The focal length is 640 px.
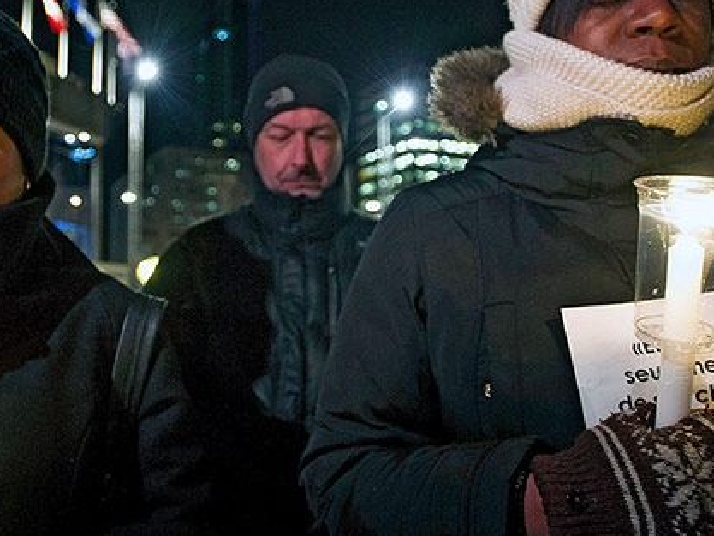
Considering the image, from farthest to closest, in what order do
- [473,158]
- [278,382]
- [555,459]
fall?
[278,382] → [473,158] → [555,459]

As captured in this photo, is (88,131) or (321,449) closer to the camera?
(321,449)

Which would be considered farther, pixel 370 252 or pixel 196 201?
pixel 196 201

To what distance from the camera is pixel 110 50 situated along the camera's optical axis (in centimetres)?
4004

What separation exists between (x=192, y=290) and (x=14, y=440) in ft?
5.49

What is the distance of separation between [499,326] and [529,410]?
7.9 inches

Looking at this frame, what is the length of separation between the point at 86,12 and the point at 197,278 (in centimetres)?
3739

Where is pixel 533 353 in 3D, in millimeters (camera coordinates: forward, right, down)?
(1471, 410, 197)

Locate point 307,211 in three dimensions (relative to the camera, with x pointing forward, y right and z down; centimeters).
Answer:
(354, -27, -32)

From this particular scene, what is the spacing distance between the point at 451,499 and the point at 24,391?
1212 mm

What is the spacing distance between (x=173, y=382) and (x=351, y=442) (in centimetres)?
72

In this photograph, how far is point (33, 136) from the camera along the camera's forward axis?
2.11 meters

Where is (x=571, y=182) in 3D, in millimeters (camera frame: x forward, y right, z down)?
(1606, 552, -221)

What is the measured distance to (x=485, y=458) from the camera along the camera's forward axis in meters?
1.32

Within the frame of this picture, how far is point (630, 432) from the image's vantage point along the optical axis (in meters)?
1.11

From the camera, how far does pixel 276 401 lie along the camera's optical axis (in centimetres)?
314

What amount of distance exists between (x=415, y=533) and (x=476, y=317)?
497 millimetres

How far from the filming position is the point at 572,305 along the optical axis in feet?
4.88

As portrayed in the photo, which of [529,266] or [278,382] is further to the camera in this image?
[278,382]

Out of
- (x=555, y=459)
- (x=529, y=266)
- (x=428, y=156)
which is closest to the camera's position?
(x=555, y=459)

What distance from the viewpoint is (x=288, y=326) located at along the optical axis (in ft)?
10.7

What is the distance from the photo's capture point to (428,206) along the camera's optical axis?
1.69 metres

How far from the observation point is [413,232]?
165 centimetres
